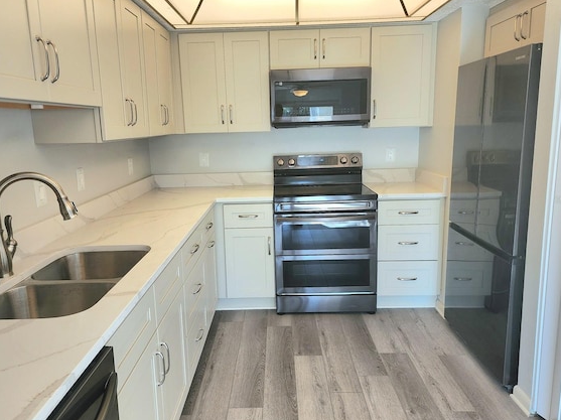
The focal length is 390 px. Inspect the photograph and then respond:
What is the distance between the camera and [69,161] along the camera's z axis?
2.06 metres

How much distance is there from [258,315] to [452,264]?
1.42m

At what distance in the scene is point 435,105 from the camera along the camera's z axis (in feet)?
9.82

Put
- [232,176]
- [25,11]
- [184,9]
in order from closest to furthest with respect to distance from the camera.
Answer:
[25,11] < [184,9] < [232,176]

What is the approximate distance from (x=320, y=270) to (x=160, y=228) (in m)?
1.34

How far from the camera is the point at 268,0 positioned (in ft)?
8.94

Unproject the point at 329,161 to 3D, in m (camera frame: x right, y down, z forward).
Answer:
(0.42, -0.41, 3.35)

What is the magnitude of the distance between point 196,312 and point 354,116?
180cm

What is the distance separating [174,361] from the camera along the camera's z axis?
67.8 inches

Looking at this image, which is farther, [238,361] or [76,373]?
[238,361]

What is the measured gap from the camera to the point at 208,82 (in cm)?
303

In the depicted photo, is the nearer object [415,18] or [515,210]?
[515,210]

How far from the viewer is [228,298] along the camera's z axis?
10.0ft

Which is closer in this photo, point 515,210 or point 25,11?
point 25,11

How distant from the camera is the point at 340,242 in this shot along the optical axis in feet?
9.49

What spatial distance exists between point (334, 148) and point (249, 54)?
105 centimetres

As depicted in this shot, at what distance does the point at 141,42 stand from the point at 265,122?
1.09 metres

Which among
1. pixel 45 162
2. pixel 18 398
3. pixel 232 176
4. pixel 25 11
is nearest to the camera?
pixel 18 398

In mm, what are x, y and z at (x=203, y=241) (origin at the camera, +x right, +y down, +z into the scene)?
(-481, 195, 2466)

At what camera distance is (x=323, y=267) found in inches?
115

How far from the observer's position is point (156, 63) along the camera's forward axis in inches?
104

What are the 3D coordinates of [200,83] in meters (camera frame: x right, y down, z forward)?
(-0.62, -0.99, 3.03)

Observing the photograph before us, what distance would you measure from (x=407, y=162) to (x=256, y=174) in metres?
1.31
